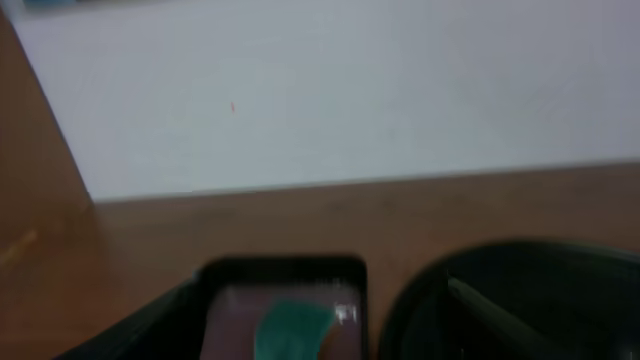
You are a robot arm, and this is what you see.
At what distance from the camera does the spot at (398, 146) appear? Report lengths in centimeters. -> Around 60.1 cm.
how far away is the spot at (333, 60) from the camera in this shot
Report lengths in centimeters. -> The depth is 55.0 cm.
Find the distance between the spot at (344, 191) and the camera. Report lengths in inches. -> Estimated at 23.7 in.
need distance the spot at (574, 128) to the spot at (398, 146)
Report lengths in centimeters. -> My estimate is 31.2 cm.
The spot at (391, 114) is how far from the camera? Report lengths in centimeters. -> Its depth is about 57.9 cm.
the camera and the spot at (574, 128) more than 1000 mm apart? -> no
